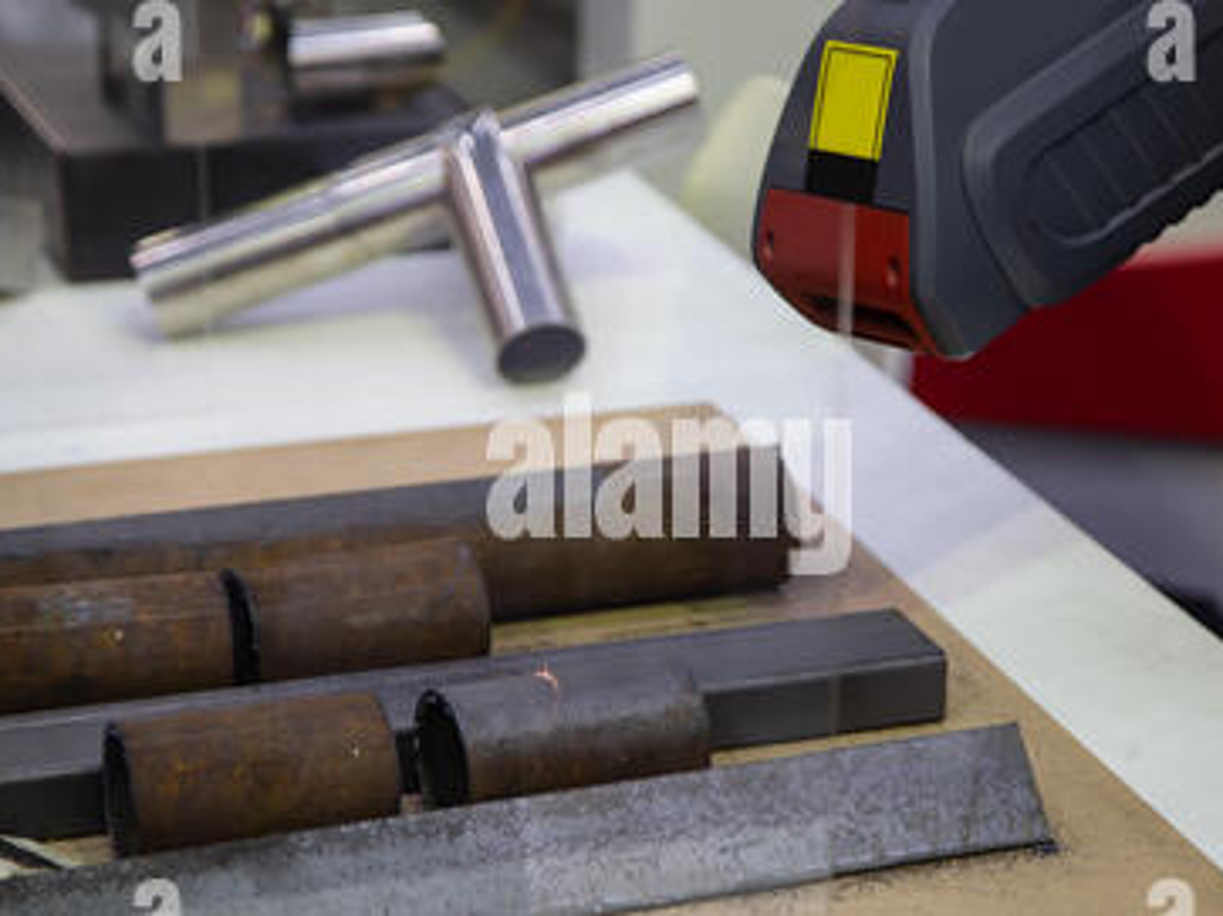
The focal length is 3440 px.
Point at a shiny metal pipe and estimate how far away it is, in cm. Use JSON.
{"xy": [403, 201], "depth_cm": 158.8}
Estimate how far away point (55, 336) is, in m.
1.562
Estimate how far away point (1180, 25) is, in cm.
118.3
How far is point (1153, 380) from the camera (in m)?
1.549
